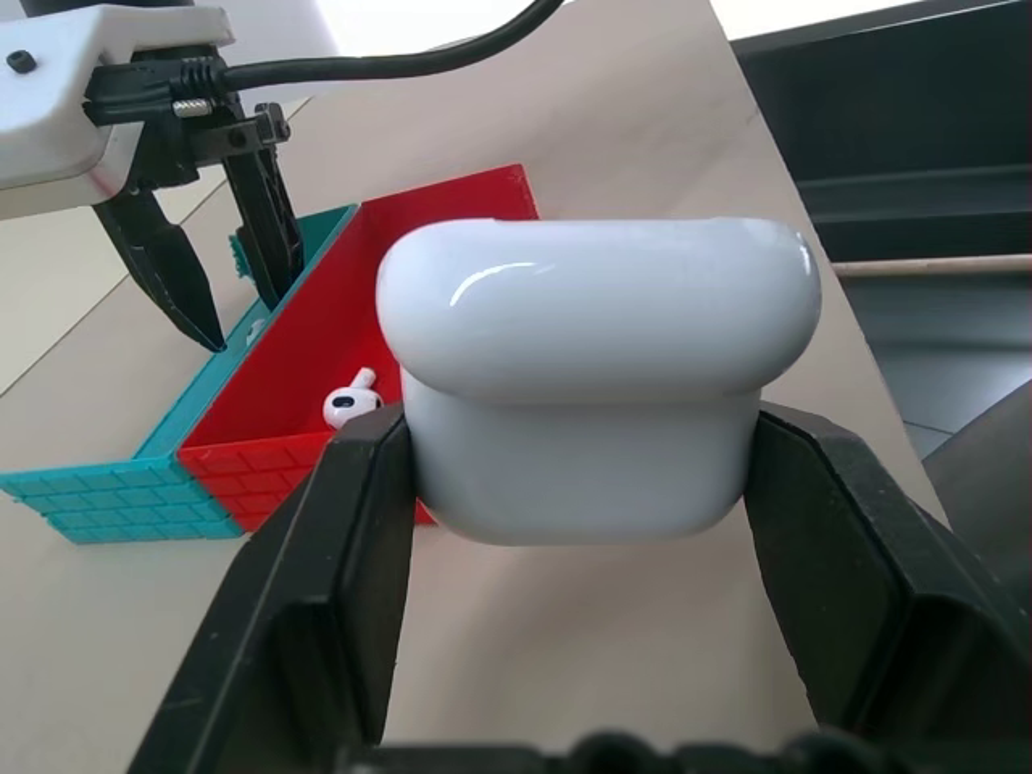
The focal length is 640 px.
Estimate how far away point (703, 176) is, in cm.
26.0
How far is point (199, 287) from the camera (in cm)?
23.5
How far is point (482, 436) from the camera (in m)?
0.084
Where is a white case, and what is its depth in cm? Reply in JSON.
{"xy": [597, 374], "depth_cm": 7.3}
